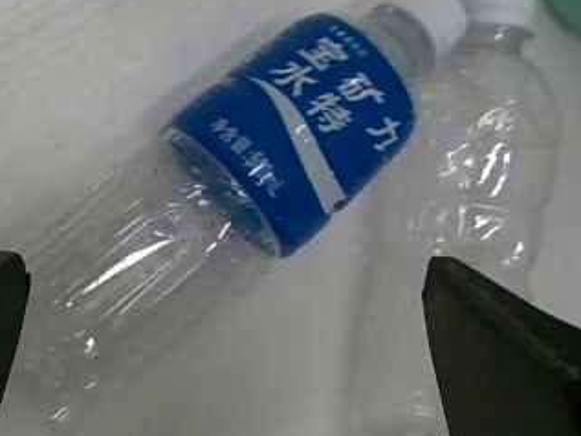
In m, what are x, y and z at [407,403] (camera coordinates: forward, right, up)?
(0.340, 0.054, -0.086)

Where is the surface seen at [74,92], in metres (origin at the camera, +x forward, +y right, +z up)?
(0.254, -0.078, 0.045)

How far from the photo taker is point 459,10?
276mm

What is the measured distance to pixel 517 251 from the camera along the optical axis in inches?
13.67

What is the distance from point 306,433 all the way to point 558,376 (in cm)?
24.5

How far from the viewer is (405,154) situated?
0.316 meters

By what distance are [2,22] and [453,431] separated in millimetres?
199

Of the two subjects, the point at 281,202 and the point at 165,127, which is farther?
the point at 165,127

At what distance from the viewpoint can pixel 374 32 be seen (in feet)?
0.862

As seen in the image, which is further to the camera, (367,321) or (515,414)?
(367,321)

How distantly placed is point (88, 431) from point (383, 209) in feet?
0.500

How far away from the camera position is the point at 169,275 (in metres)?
0.281

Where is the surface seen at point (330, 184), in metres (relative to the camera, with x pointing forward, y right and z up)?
(0.238, 0.013, 0.011)

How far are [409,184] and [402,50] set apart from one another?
2.91 inches

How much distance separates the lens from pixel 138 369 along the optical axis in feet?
0.926

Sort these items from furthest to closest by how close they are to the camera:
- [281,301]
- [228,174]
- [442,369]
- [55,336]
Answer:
[281,301], [55,336], [228,174], [442,369]

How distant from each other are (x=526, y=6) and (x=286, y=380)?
185 mm

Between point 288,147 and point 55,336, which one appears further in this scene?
point 55,336

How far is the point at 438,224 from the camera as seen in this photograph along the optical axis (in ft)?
1.083

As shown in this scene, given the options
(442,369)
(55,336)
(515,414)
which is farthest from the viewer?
(55,336)

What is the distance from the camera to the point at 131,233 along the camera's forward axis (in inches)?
10.69

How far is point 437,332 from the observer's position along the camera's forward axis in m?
0.143

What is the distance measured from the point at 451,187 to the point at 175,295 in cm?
13.5
